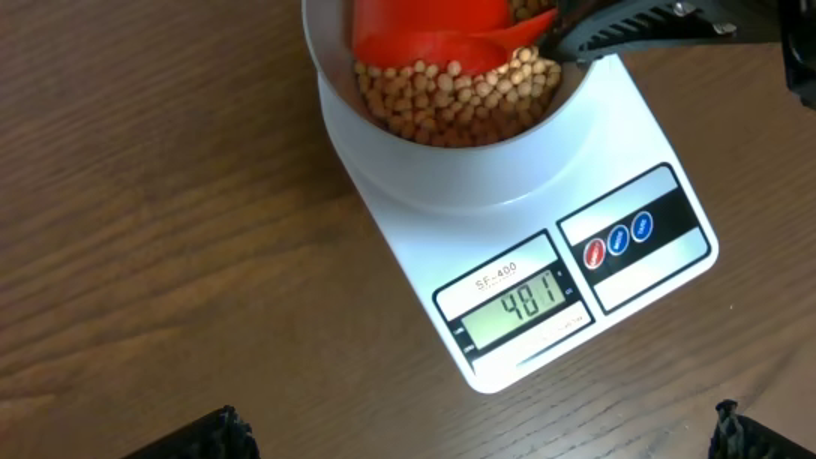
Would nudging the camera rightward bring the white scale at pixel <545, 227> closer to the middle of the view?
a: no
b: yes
b
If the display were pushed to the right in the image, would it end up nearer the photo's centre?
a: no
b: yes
a
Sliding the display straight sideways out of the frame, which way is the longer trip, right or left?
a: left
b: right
a
